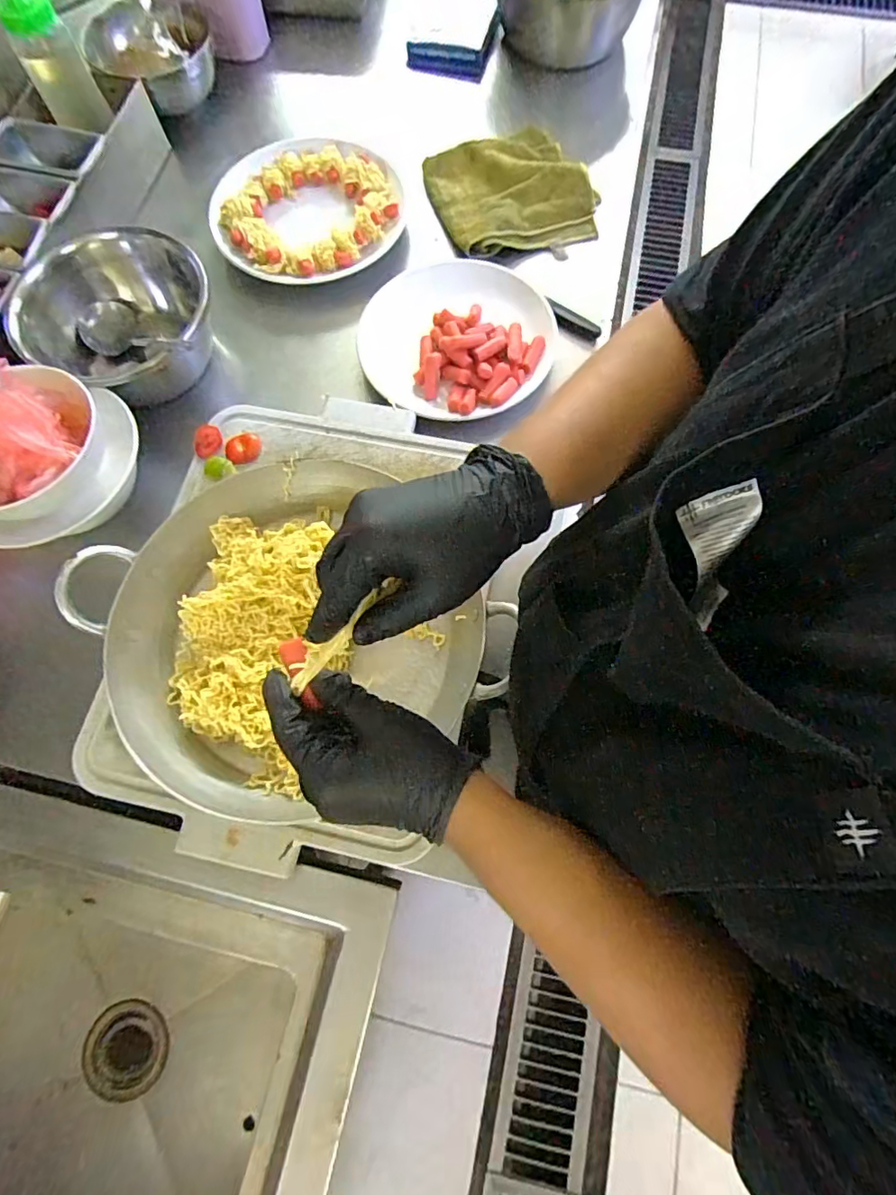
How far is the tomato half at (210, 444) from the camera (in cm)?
58.3
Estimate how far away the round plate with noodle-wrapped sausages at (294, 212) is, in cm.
71.1
